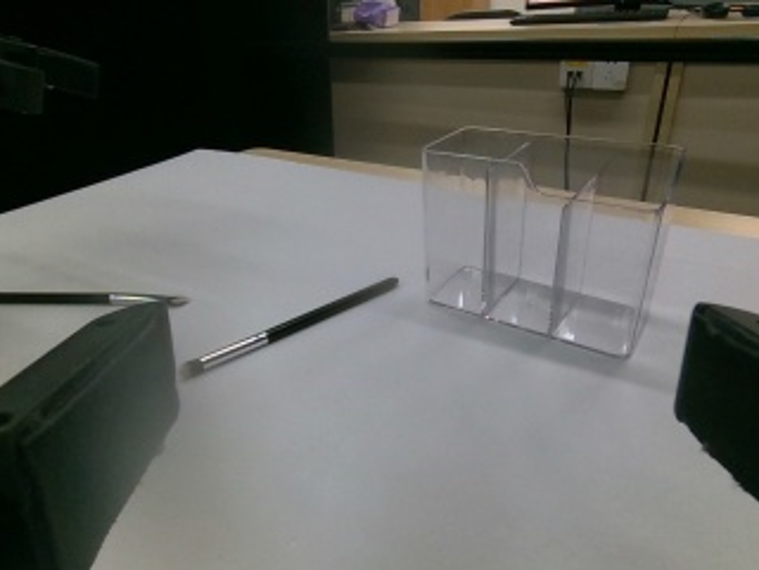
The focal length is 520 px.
Width-wise, the organizer near (544, 203) comes in at 12.7 cm.
